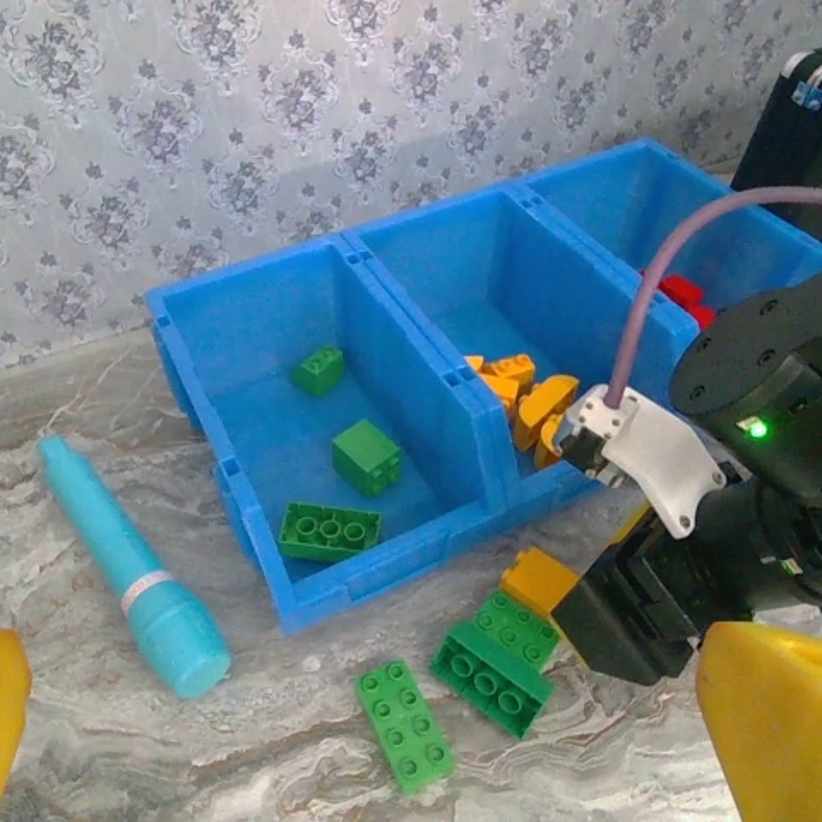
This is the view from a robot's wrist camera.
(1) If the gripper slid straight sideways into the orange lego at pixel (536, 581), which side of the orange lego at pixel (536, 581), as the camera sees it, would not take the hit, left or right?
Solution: right
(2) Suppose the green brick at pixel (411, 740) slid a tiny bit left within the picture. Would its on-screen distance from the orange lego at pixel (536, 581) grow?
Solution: yes
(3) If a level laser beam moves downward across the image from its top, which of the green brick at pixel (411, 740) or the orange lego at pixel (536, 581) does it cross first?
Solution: the orange lego
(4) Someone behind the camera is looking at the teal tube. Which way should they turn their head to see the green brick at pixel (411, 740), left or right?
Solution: right
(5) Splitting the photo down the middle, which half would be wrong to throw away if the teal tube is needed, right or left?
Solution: left
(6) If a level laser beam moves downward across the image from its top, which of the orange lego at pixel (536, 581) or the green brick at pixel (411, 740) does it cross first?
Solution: the orange lego
